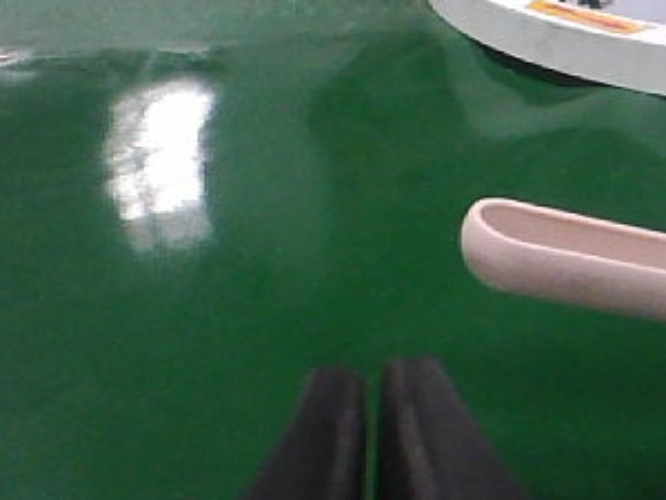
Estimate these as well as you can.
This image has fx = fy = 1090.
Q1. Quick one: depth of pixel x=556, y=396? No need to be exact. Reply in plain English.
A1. The distance from the camera to pixel x=556, y=396 is 39 centimeters.

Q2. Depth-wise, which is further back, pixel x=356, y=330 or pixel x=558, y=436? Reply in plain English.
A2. Between pixel x=558, y=436 and pixel x=356, y=330, the one that lies farther from the camera is pixel x=356, y=330.

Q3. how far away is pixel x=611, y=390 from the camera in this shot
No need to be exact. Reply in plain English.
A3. The z-distance from the camera to pixel x=611, y=390 is 40 centimeters.

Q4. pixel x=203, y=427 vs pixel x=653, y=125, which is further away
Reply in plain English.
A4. Of the two, pixel x=203, y=427 and pixel x=653, y=125, the farther is pixel x=653, y=125.

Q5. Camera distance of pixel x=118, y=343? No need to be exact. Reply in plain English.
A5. From the viewpoint of this photo, pixel x=118, y=343 is 44 centimeters away.

